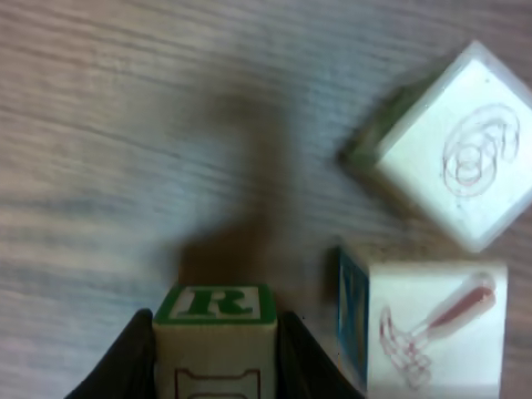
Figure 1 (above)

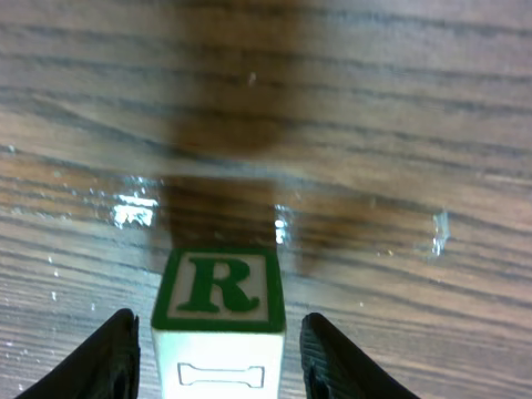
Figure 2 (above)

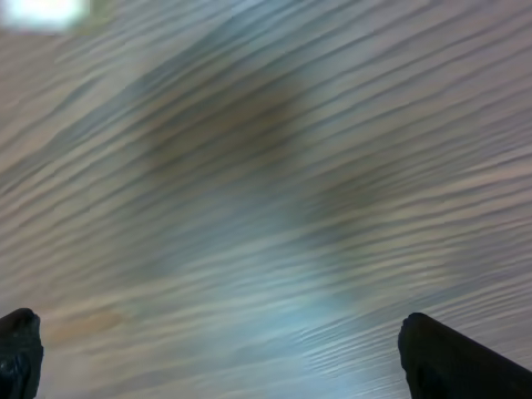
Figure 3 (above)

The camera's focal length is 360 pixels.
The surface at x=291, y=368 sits 25.4 cm from the camera.
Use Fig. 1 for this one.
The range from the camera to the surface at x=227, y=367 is 7.7 cm.
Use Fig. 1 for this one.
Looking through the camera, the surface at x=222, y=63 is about 10.3 cm away.
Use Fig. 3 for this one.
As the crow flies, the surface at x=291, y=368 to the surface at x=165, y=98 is 19.8 cm.
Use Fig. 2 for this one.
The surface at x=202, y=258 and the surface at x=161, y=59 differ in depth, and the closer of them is the surface at x=161, y=59.
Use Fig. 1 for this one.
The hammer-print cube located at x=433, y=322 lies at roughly 8.3 cm from the camera.
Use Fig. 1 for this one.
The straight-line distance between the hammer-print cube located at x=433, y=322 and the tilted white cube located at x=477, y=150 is 3.8 cm.
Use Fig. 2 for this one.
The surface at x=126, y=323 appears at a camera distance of 8.0 cm.
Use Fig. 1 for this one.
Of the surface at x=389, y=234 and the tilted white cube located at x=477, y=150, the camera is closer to the tilted white cube located at x=477, y=150.
